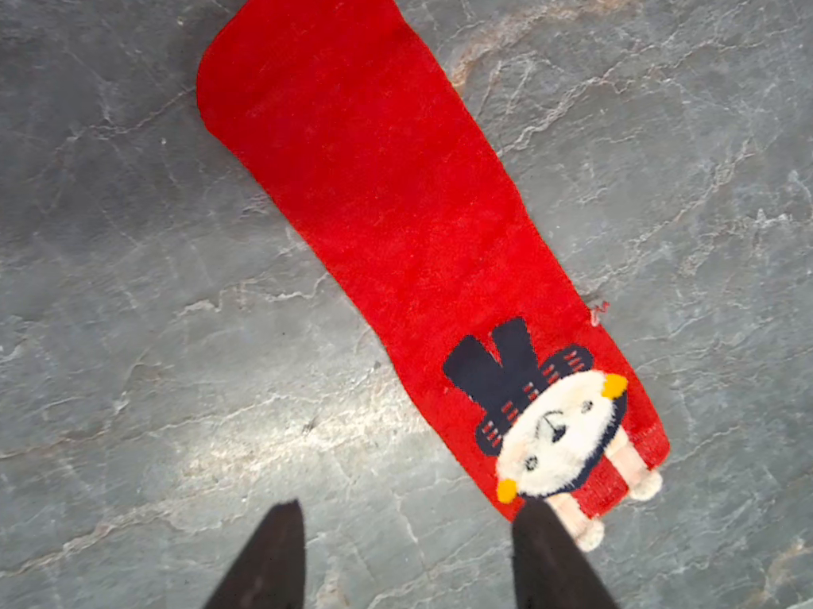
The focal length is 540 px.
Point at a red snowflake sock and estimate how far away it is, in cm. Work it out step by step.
Position in the image: (331, 104)
Opposite edges: (361, 313), (518, 195)
Apparent size = √((518 − 361)² + (313 − 195)²) = 196 px
Physical size ≈ 7.8 cm
Distance from the camera = focal length × physical size ÷ apparent size = 540 × 7.8 ÷ 196 = 21.5 cm
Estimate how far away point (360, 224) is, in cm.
20.5
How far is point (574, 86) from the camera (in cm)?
22.5
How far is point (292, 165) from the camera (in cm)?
19.7
